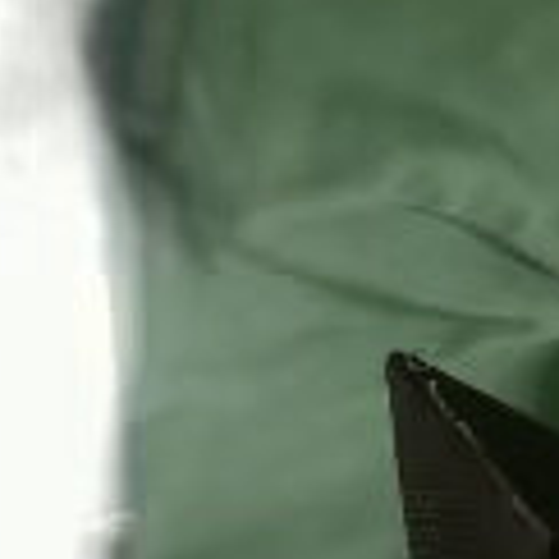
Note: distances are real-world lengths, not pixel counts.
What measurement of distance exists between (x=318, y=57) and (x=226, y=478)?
5.05 inches

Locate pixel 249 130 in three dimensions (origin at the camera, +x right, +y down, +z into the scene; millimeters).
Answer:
(-6, -28, 208)

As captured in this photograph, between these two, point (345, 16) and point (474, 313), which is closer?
point (345, 16)

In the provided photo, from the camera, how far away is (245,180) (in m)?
0.22

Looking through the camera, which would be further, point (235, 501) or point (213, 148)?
point (235, 501)

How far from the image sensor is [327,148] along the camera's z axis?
0.732ft

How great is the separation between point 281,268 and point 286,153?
1.30 inches

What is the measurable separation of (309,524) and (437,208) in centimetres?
11.9

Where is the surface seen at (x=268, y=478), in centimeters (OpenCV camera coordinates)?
(-0.3, 5.4, 30.1)

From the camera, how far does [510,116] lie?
0.25 meters

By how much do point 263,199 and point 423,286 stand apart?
0.07m

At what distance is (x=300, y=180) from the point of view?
0.23 metres

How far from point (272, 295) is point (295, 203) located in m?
0.03

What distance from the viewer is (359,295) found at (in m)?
0.27

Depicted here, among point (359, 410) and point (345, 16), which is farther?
point (359, 410)

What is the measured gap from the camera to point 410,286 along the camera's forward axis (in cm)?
27.5

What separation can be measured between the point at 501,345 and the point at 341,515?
0.07m

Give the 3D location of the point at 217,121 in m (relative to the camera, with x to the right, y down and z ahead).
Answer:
(-0.011, -0.029, 0.202)

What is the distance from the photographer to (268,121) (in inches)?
8.24

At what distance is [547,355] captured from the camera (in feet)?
1.10

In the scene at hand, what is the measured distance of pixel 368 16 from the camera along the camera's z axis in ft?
0.67
